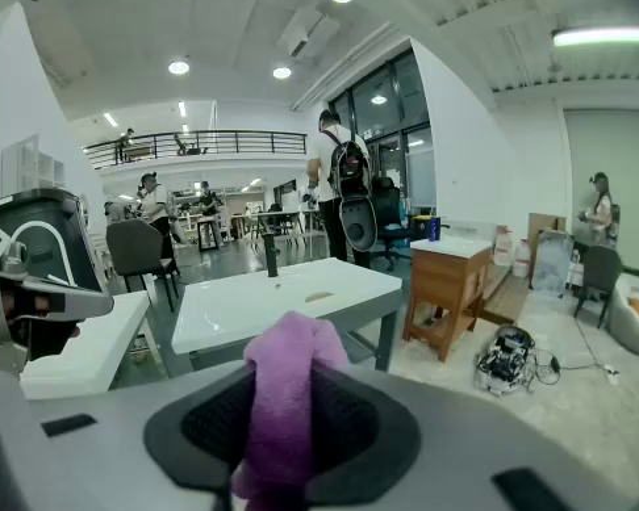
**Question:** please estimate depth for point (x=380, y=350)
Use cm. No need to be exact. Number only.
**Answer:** 73

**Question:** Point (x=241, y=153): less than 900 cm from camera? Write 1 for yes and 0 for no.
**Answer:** 1

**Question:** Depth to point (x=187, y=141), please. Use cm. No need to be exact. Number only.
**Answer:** 438

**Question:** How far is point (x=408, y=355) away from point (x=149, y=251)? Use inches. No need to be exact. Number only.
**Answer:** 76

